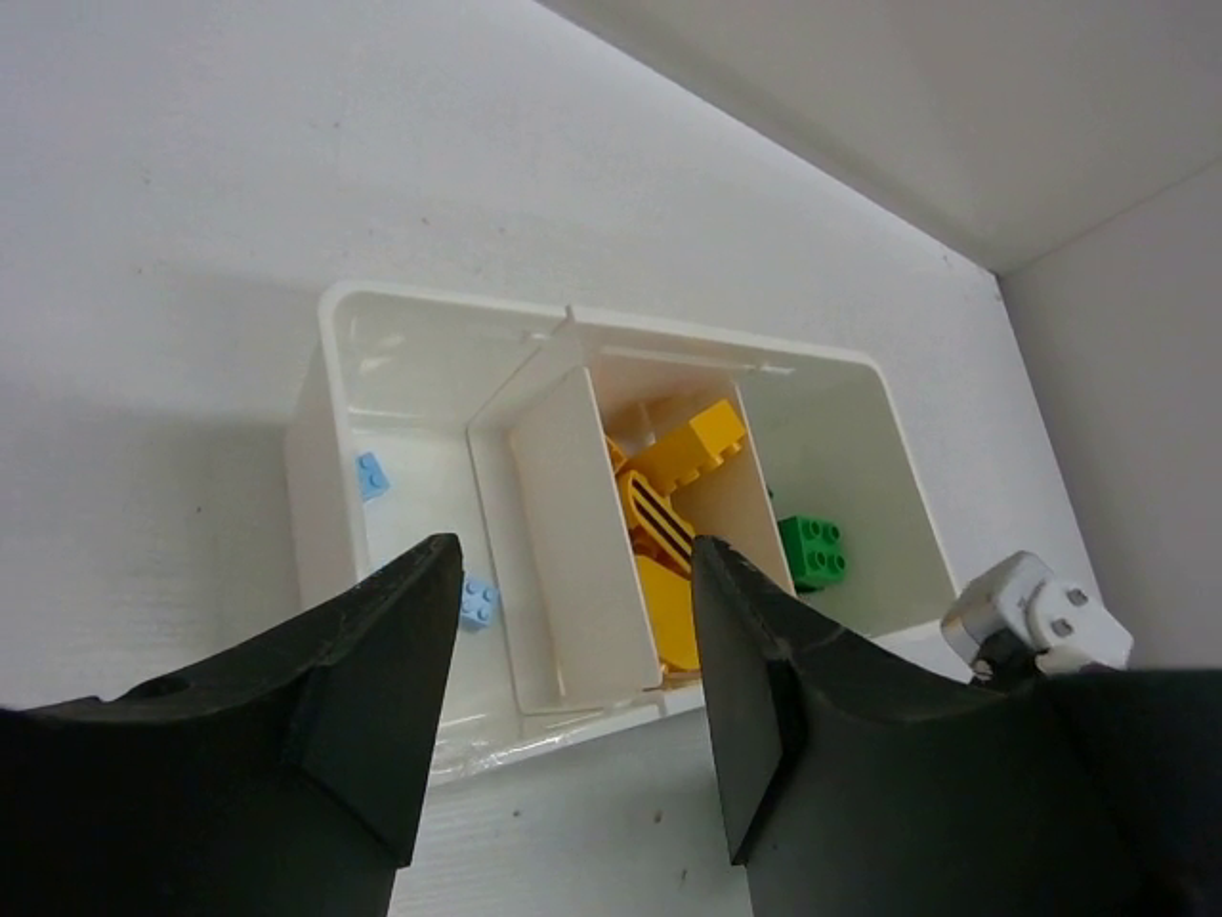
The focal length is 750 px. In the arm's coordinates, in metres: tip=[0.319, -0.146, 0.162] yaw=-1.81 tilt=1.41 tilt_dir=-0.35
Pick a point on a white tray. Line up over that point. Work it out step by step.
White tray: at (325, 402)
Where the gripper would land: (341, 687)
Gap right in the image ≈ -0.041 m
Gap up in the image ≈ 0.059 m
Image right, in the arm's axes = (cos(yaw), sin(yaw)) = (cos(-1.81), sin(-1.81)) = (-0.237, -0.972)
Image up, in the arm's axes = (-sin(yaw), cos(yaw)) = (0.972, -0.237)
Move = gap right × image right + gap up × image up = -0.041 × (-0.237, -0.972) + 0.059 × (0.972, -0.237) = (0.067, 0.026) m
Target = tip + move = (0.319, -0.146) + (0.067, 0.026) = (0.386, -0.120) m
Length of the move = √(0.067² + 0.026²) = 0.072 m
Lined up already (within 0.02 m)? 0.072 ≥ 0.02, so no
